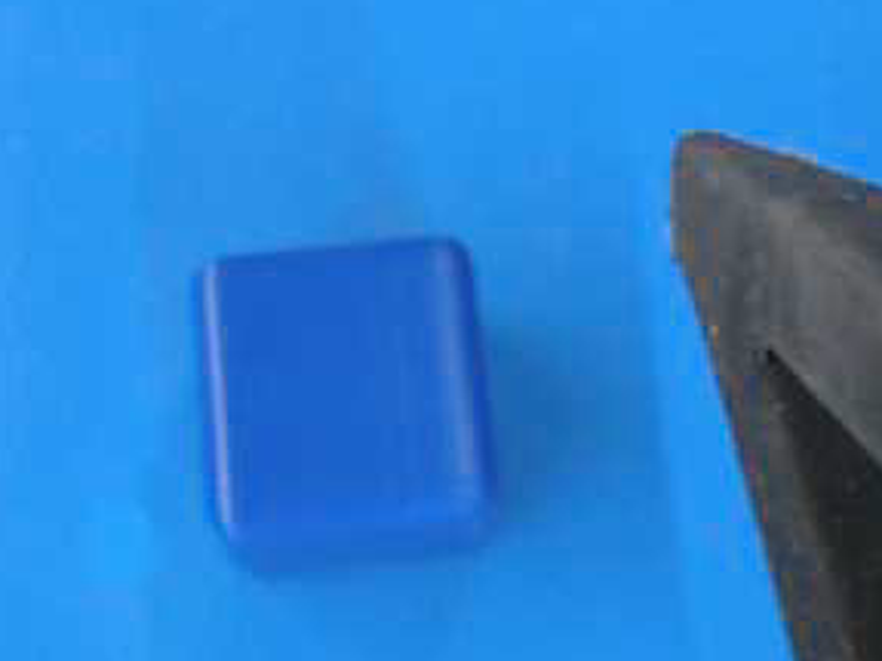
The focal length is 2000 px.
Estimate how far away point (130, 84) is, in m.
0.333
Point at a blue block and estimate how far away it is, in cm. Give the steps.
Position in the image: (342, 355)
Edges: (330, 250), (361, 556)
Apparent size = √((361 - 330)² + (556 - 250)²) = 308 px
Real size ≈ 4.2 cm
Distance from the camera = focal length · real size / apparent size = 2000 · 4.2 / 308 = 27.3 cm
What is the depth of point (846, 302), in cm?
12.0
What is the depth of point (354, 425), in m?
0.270
